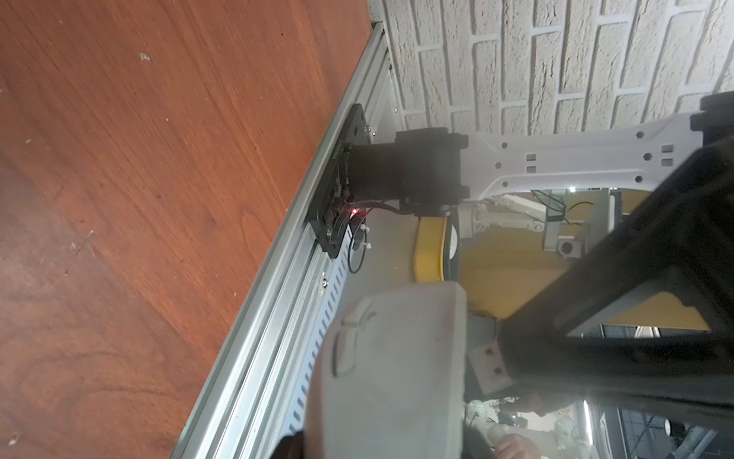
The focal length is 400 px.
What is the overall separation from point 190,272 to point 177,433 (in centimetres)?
8.6

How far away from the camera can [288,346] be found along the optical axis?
34.3 cm

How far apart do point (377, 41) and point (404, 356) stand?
597 millimetres

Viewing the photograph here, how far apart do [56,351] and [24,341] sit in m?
0.014

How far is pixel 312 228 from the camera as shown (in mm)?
391

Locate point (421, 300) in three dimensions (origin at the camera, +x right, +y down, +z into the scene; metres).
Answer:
(0.012, 0.014, 0.085)

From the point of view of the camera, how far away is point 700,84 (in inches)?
23.03

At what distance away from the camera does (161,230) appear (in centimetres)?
22.6

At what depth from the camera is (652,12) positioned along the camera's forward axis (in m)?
0.535

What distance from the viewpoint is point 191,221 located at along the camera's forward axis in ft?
0.813

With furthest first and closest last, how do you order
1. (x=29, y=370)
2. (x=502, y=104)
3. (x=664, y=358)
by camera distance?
(x=502, y=104), (x=29, y=370), (x=664, y=358)

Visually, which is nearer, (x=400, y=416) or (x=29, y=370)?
(x=400, y=416)

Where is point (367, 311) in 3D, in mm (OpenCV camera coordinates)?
(0, 16, 84)

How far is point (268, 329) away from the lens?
315 mm

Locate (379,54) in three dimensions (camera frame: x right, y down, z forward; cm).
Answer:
(2.0, -25.1, 60.8)

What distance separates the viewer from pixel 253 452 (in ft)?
0.987

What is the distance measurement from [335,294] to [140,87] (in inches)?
10.96

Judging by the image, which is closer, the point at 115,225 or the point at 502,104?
the point at 115,225

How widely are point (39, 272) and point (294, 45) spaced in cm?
27.2

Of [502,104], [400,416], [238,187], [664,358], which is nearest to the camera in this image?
[400,416]

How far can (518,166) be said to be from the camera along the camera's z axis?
38.7cm

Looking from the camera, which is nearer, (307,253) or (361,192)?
(307,253)
